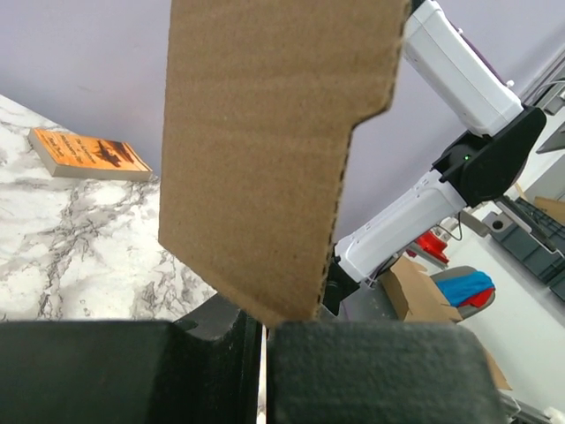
Input: How much deeper does the spot at pixel (104, 141) sit in the image than the spot at pixel (423, 21)? Roughly is fine.
Output: 284 mm
Input: How much deeper does the spot at pixel (53, 125) sit in the image than the spot at pixel (18, 177)? Roughly is fine.
Output: 151 mm
Input: How much deeper does the spot at pixel (157, 193) sit in the image than the spot at pixel (470, 176)? Roughly is fine.
Output: 238 mm
Input: I'm checking: the spot at pixel (463, 151) further than 1000 mm from the camera? Answer yes or no.
Output: no
